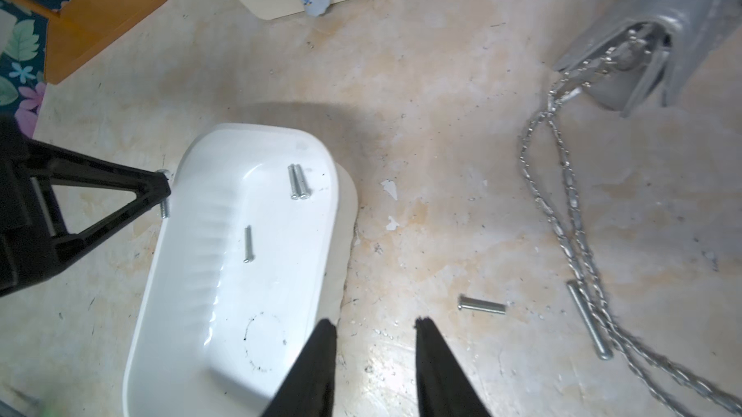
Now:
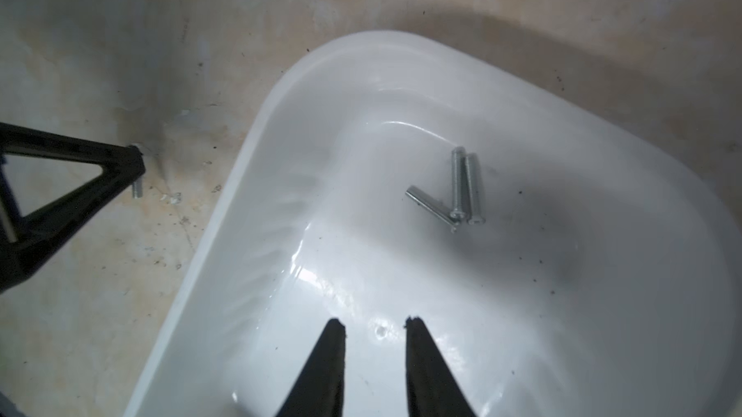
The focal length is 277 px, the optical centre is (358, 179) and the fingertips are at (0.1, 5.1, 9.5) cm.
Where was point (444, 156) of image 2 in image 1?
[285, 171]
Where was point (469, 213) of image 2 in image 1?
[300, 193]
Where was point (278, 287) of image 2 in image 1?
[222, 281]
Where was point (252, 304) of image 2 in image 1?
[207, 292]
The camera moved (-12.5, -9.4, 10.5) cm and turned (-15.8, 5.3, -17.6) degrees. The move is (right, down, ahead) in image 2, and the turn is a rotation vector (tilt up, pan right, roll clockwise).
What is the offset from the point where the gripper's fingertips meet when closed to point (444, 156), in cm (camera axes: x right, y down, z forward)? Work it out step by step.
In image 1: (285, 171)
Lens distortion: small
Corrected for the turn = (285, 171) rotated by (15.8, -5.3, 17.6) degrees = (271, 63)
Shift in x = 271 - 444 = -173 px
Pixels from centre = 271 - 358 = -87 px
Depth = (focal length · move right - pixels from centre · move ahead) / shift = (277 · (-12.5) - (-87) · 10.5) / (-173) = (-3462.5 - (-913.5)) / (-173) = -2549 / (-173) = 14.7 cm
Right of the camera = (x - centre x) · depth / focal length = (444 - 358) · 14.7 / 277 = 4.6 cm
Down from the camera = (y - centre y) · depth / focal length = (156 - 179) · 14.7 / 277 = -1.2 cm
From the fingertips = (right, down, depth) - fingertips = (4.6, -1.2, 14.7) - (0.1, 5.1, 9.5) = (4.5, -6.3, 5.2) cm
Between the fingers? no
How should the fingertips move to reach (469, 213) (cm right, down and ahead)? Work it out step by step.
In image 1: (300, 193)
Lens distortion: small
Corrected for the turn = (300, 193) rotated by (15.8, -5.3, 17.6) degrees = (281, 92)
Shift in x = 281 - 469 = -188 px
Pixels from centre = 281 - 358 = -77 px
Depth = (focal length · move right - pixels from centre · move ahead) / shift = (277 · (-12.5) - (-77) · 10.5) / (-188) = (-3462.5 - (-808.5)) / (-188) = -2654 / (-188) = 14.1 cm
Right of the camera = (x - centre x) · depth / focal length = (469 - 358) · 14.1 / 277 = 5.7 cm
Down from the camera = (y - centre y) · depth / focal length = (213 - 179) · 14.1 / 277 = 1.7 cm
From the fingertips = (right, down, depth) - fingertips = (5.7, 1.7, 14.1) - (0.1, 5.1, 9.5) = (5.6, -3.4, 4.6) cm
Between the fingers? no
